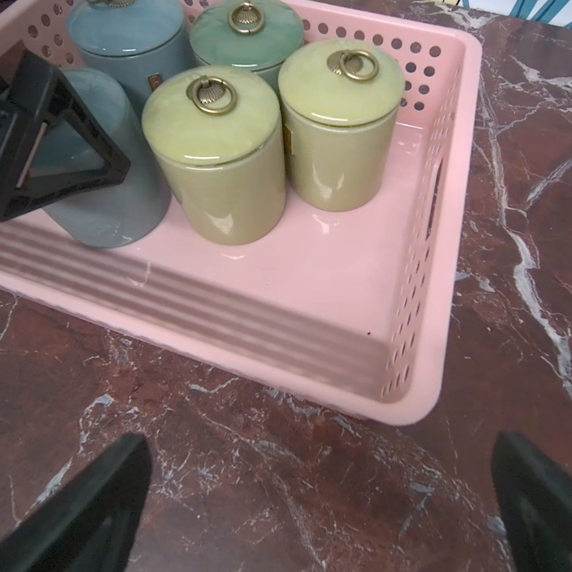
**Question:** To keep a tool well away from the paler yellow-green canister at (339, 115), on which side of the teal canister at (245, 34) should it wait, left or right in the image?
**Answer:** Left

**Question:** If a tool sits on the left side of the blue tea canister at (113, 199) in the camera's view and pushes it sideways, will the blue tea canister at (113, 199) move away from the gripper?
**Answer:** No

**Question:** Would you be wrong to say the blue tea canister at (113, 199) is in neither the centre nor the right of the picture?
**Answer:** No

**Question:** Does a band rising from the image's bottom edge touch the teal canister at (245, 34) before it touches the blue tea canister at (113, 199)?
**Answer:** No

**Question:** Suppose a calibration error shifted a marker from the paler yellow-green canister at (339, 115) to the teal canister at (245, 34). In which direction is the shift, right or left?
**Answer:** Left

